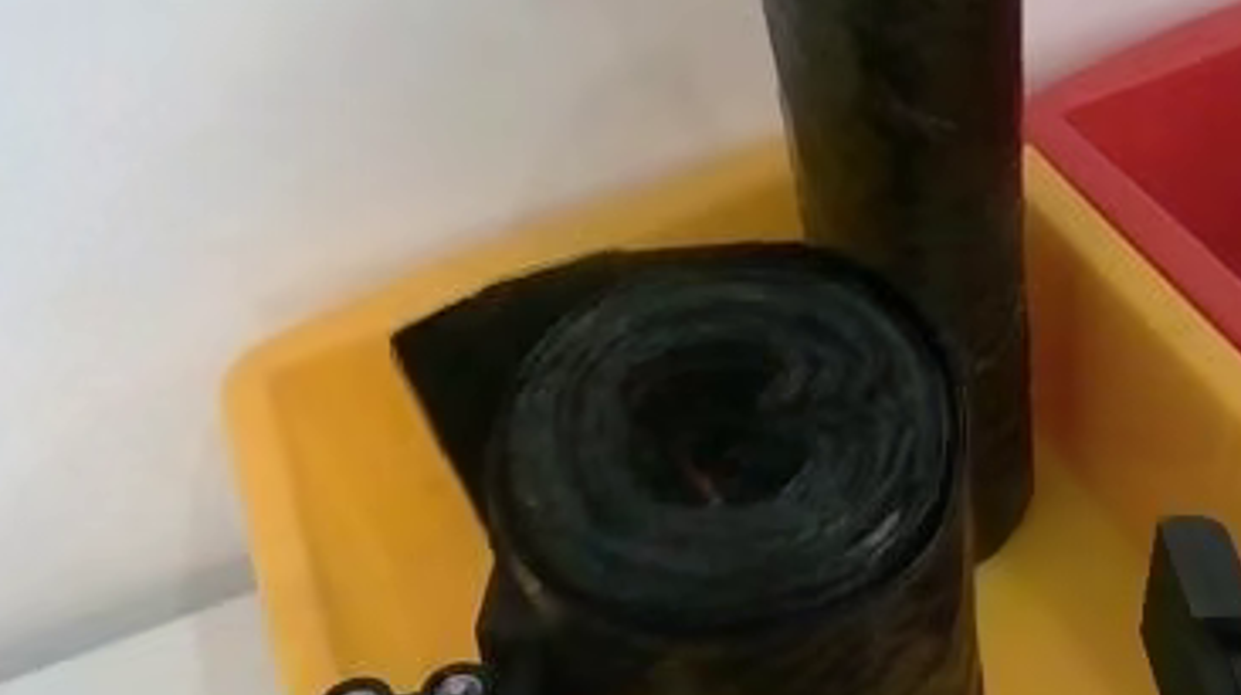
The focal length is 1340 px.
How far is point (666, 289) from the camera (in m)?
0.132
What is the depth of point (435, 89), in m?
0.266
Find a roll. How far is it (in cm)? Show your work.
Position in the image: (706, 442)
Edge pixels: (512, 576), (968, 532)
Span in pixels = sqrt((968 - 512)^2 + (576 - 532)^2) = 458 px
Real span: about 4.0 cm
Depth = focal length * real span / span in pixels = 1340 * 4.0 / 458 = 11.7 cm
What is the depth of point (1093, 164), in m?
0.290
